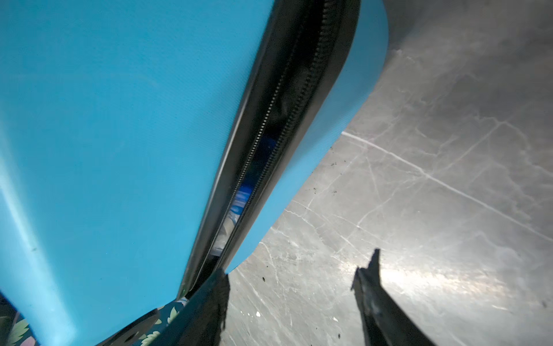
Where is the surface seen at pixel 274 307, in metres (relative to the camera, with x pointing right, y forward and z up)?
(-0.023, 0.305, -0.206)

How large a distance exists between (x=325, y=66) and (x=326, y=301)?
0.248 meters

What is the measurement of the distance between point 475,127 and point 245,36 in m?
0.150

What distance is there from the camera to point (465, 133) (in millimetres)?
129

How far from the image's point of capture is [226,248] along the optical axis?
14.9 cm

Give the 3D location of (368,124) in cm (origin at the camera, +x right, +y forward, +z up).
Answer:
(6.9, 16.8, 3.4)

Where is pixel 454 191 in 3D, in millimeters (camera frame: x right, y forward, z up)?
(117, 138, -16)

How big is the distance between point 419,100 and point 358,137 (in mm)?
51

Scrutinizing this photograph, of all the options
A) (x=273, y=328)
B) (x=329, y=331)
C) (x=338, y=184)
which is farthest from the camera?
(x=273, y=328)

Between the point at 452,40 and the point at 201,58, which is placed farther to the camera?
the point at 452,40

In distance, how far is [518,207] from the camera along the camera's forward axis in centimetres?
11.9

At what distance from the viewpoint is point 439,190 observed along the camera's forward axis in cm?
14.4

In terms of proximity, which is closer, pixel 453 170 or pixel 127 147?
pixel 127 147

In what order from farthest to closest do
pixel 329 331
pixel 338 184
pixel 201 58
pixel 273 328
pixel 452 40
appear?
pixel 273 328, pixel 329 331, pixel 338 184, pixel 452 40, pixel 201 58

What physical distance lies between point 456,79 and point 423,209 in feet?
0.291

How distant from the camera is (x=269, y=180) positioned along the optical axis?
0.343ft

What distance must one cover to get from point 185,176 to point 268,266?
25.6 cm

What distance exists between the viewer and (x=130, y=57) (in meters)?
0.054

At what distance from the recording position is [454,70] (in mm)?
127

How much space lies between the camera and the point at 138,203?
0.270ft

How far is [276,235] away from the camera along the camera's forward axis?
273 millimetres

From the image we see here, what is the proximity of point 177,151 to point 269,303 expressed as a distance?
31.8cm

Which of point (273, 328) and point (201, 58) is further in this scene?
point (273, 328)
